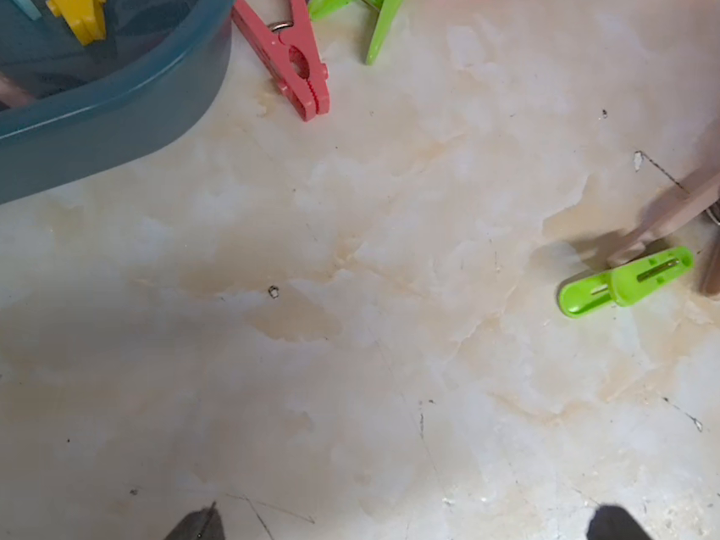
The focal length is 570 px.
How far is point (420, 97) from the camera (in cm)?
20.6
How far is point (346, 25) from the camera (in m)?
0.207
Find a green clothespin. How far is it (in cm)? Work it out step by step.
Location: (620, 286)
Edges: (561, 308), (693, 261)
Span in the image = √((693 - 561)² + (308 - 261)²) = 140 px
True span ≈ 5.1 cm
Depth = focal length × true span / span in the image = 570 × 5.1 / 140 = 20.8 cm
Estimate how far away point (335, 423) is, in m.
0.178
